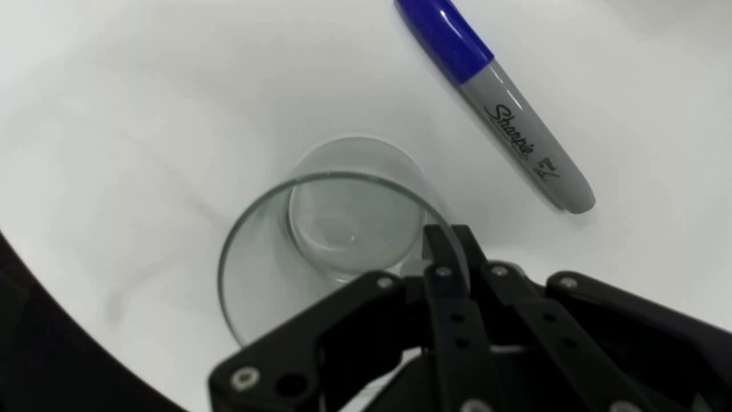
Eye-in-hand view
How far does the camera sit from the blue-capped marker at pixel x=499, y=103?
Somewhere near 0.192 m.
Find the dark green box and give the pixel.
I can't spot any dark green box.
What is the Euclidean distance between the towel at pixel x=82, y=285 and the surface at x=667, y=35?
I can't find the towel in this picture.
